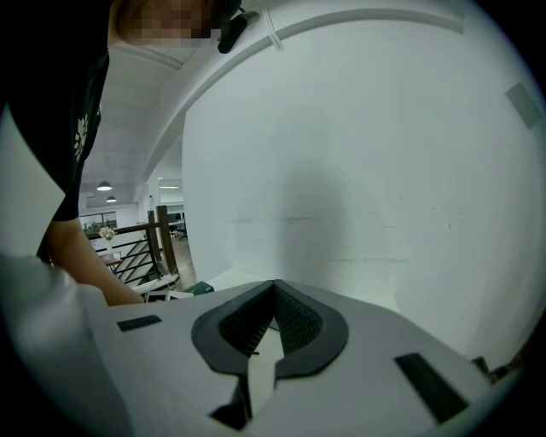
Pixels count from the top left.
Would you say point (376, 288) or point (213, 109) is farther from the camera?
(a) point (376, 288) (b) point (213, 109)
b
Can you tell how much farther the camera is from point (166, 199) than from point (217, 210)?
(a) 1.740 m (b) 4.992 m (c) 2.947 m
c
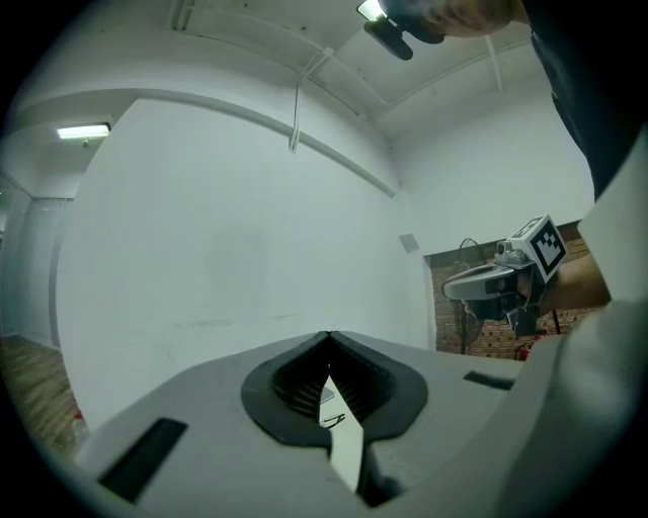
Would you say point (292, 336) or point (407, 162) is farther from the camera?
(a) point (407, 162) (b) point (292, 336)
a
